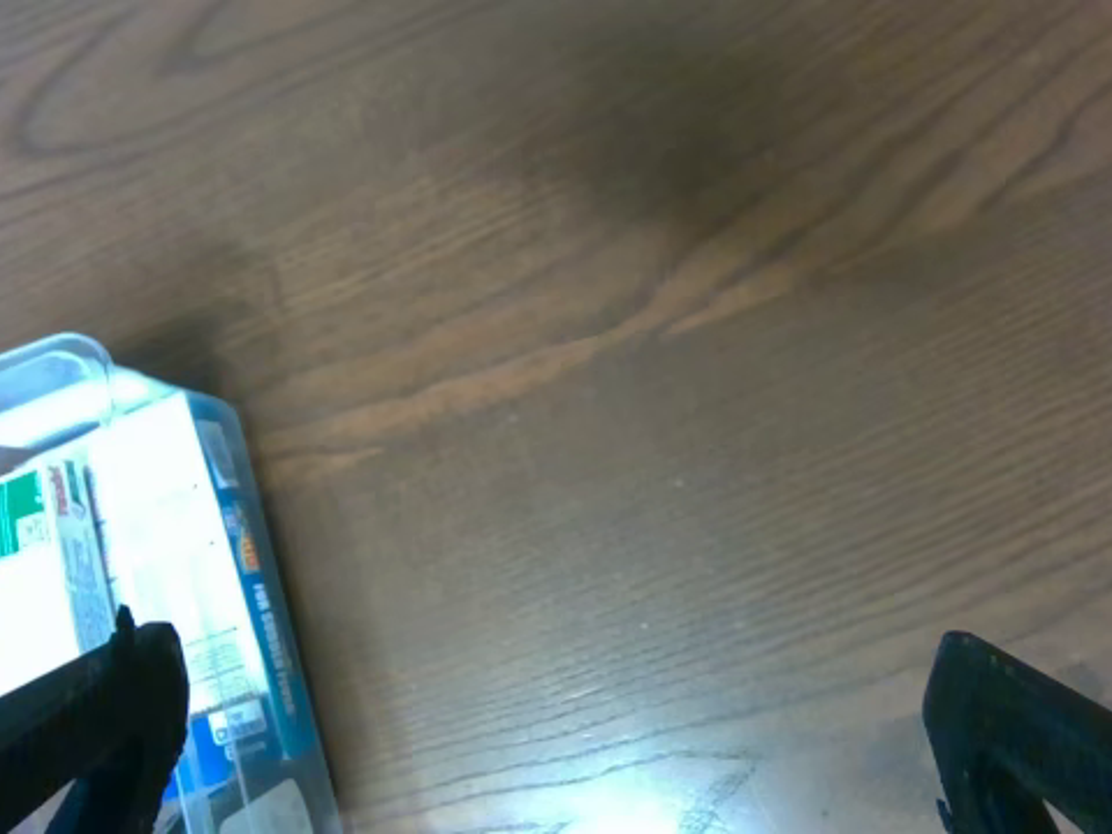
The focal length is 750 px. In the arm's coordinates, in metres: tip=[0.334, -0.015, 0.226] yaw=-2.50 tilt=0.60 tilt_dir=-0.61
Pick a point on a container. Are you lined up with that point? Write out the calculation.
Container: at (8, 408)
Where the gripper would land if lowered vertically: (667, 570)
Gap right in the picture ≈ -0.274 m
Gap up in the picture ≈ 0.065 m
Picture right, in the arm's axes = (cos(yaw), sin(yaw)) = (cos(-2.50), sin(-2.50)) = (-0.801, -0.598)
Picture up, in the arm's axes = (-sin(yaw), cos(yaw)) = (0.598, -0.801)
Move = gap right × picture right + gap up × picture up = -0.274 × (-0.801, -0.598) + 0.065 × (0.598, -0.801) = (0.258, 0.112) m
Goal = tip + move = (0.334, -0.015) + (0.258, 0.112) = (0.592, 0.097) m
Length of the move = √(0.258² + 0.112²) = 0.281 m
Lined up (within 0.02 m)? 0.281 ≥ 0.02, so no
